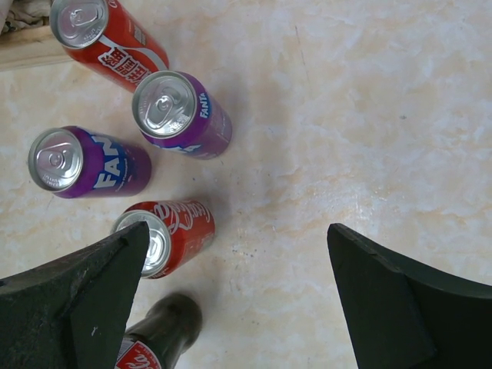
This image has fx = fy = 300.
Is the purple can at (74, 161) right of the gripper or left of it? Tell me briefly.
Left, as far as I can tell.
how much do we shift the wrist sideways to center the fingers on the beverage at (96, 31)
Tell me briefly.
It comes to 11.8 cm to the left.
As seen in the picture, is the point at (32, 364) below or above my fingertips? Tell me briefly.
In the picture, the point at (32, 364) is below the fingertips.
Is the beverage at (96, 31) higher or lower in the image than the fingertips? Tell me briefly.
The beverage at (96, 31) is higher in the image.
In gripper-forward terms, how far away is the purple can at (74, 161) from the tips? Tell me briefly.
9.5 cm in the pointing direction.
